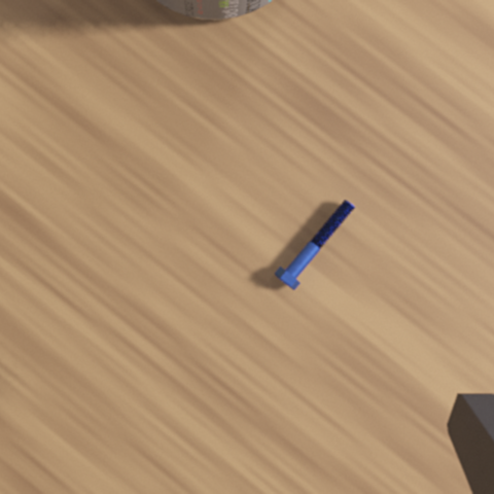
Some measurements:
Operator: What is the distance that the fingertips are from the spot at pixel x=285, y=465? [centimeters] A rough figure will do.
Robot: About 11 centimetres.
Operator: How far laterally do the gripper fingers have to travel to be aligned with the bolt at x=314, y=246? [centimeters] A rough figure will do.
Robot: Right: 5 centimetres.
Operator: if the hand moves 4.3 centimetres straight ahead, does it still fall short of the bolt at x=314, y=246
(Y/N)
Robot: Y.
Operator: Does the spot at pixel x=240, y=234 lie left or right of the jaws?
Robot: Right.
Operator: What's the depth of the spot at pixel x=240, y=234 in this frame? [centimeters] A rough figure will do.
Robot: About 21 centimetres.
